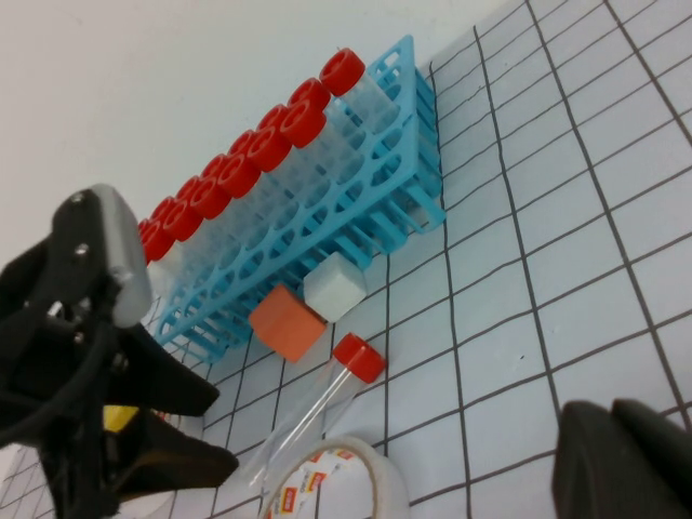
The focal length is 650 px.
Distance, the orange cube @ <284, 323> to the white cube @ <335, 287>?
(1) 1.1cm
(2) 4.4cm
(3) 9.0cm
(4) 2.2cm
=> 2
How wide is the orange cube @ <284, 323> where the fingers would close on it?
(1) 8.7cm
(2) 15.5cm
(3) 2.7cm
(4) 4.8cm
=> 4
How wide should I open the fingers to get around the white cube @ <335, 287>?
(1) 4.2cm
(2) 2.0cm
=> 1
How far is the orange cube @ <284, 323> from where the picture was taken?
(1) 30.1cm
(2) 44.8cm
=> 2
